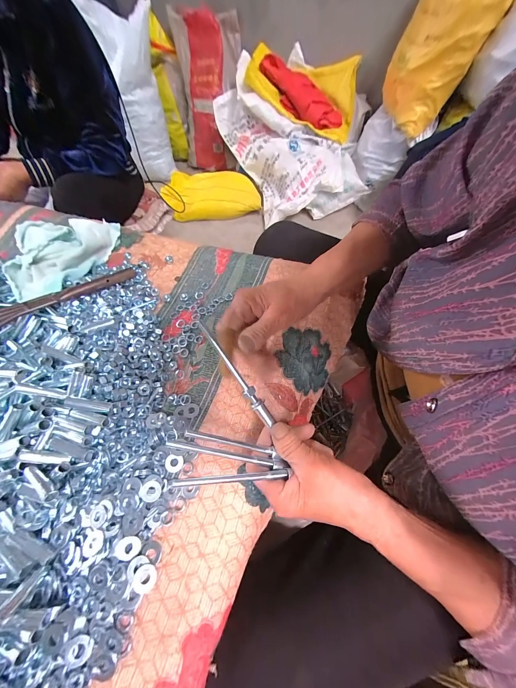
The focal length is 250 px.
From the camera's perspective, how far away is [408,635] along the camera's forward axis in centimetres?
20.7

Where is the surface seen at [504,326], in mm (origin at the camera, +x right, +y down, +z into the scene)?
(176, -12, 176)

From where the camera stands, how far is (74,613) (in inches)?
7.92

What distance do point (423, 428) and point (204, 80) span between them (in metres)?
1.882

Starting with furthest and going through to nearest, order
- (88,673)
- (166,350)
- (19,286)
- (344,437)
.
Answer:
(344,437)
(19,286)
(166,350)
(88,673)

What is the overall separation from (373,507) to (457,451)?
0.087m

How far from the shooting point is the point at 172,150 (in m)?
1.560

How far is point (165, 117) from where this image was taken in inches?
56.48

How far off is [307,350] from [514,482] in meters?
0.216

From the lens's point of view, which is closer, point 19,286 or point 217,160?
point 19,286

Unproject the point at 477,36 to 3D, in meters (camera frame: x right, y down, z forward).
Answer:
(0.836, -1.169, 0.973)

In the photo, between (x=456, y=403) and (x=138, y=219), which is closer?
(x=456, y=403)

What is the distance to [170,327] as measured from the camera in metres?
0.371

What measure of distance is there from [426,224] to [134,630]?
0.475 meters

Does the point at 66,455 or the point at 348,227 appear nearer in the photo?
the point at 66,455

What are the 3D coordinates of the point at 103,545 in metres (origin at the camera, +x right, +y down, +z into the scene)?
(-0.141, 0.184, 0.223)

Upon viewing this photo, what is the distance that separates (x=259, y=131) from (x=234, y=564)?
1.656m

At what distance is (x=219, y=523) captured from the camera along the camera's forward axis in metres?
0.230

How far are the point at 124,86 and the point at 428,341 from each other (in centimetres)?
172.4

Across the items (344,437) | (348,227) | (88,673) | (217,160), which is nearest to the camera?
(88,673)

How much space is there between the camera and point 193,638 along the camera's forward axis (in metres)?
0.195

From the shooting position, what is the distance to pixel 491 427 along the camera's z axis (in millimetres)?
176

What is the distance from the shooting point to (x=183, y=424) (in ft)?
0.930
